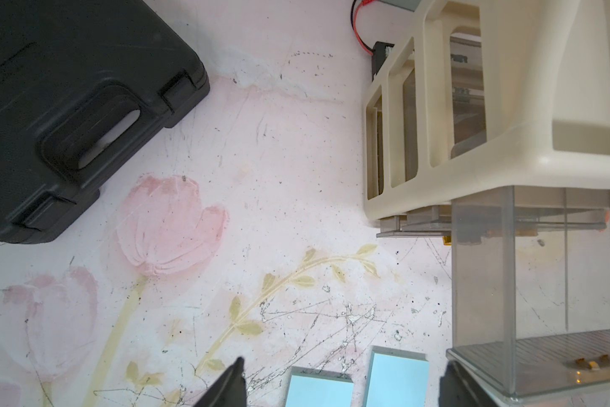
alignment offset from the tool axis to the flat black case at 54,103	left by 25.3 cm / up by 6.0 cm
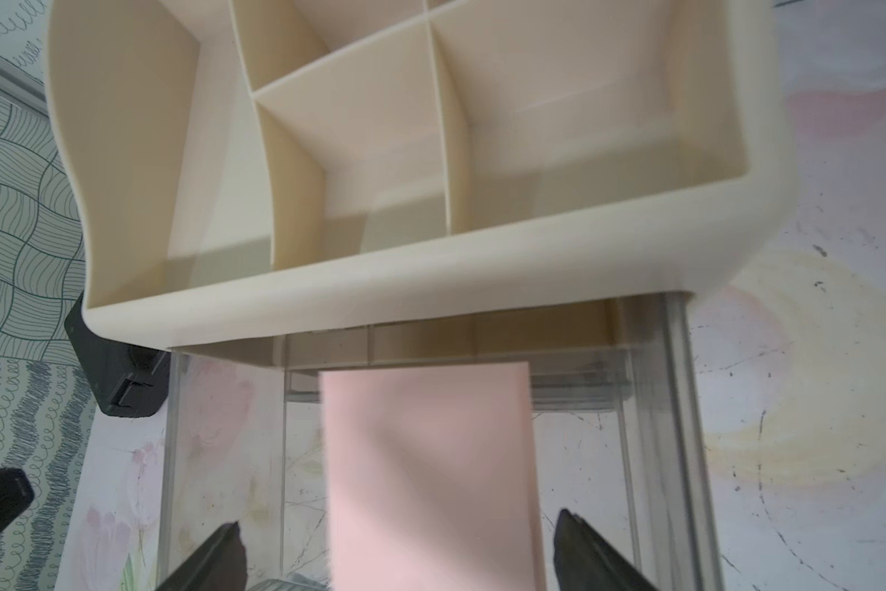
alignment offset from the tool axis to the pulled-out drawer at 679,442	right by 6.4 cm / up by 2.8 cm
